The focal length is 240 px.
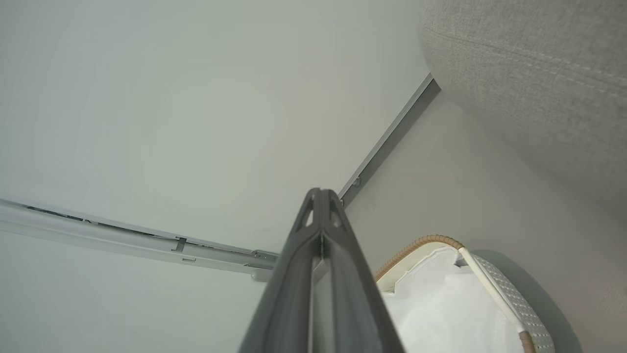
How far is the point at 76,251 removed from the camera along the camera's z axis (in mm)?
583

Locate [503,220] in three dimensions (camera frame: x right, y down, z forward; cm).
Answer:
(35.3, 8.2, 43.4)

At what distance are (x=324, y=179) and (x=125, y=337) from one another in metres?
0.63

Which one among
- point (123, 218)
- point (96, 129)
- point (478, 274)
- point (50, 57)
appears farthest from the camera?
point (123, 218)

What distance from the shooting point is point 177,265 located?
2.263 feet

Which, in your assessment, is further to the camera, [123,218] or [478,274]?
[123,218]

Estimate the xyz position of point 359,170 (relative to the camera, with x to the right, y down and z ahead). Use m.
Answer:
(0.151, -0.017, 0.768)

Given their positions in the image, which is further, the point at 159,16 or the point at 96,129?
the point at 96,129

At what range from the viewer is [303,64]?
560mm

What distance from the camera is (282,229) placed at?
867mm

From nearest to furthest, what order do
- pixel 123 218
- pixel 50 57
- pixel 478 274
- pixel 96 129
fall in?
1. pixel 478 274
2. pixel 50 57
3. pixel 96 129
4. pixel 123 218

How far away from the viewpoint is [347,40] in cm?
54.4

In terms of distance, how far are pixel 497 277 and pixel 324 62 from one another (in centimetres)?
52.9

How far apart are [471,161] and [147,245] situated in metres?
0.92

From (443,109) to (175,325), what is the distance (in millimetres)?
881

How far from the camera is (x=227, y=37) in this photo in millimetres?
504

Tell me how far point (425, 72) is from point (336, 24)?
26.4 cm

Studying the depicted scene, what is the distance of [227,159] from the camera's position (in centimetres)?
67.1

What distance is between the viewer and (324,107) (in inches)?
24.69

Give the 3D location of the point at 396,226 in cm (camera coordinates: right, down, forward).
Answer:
(22.8, 13.8, 65.6)

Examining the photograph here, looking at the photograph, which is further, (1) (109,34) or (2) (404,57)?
(2) (404,57)

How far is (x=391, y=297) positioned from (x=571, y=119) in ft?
1.36

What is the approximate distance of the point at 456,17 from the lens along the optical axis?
23.6 centimetres
